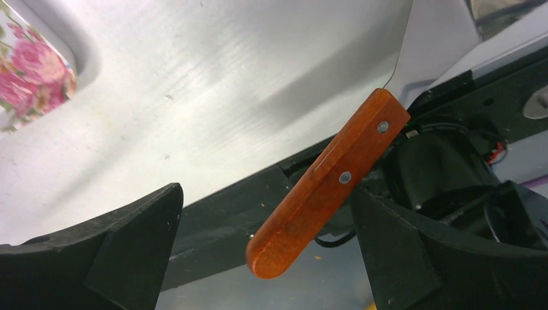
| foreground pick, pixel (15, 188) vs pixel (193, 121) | Pixel (193, 121). |
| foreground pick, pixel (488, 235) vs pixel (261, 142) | Pixel (488, 235). |
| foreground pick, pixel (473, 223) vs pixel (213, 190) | Pixel (473, 223). |
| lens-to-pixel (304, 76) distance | 17 centimeters. |
